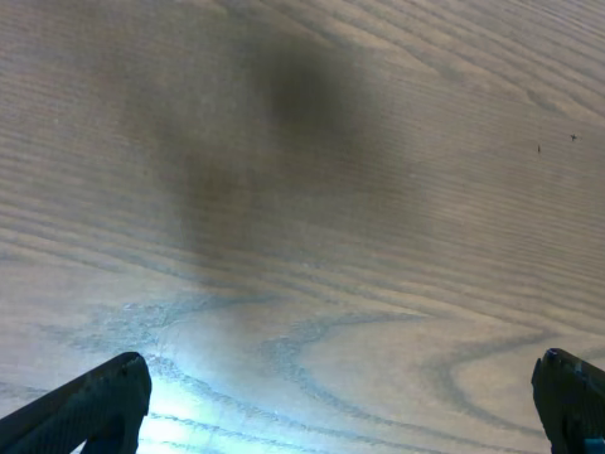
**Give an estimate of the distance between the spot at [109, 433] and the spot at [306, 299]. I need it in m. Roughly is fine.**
0.18 metres

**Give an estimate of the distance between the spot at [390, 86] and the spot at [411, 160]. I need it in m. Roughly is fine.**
0.06 metres

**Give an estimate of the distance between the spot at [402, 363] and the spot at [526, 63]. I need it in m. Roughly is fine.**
0.26 metres

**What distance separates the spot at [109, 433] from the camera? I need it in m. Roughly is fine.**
0.09 metres

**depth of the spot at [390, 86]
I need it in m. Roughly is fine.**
0.29 metres

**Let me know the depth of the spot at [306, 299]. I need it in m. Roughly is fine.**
0.27 metres

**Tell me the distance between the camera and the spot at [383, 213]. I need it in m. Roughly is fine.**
0.28 metres

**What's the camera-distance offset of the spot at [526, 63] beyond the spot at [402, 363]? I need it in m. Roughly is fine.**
0.05 metres

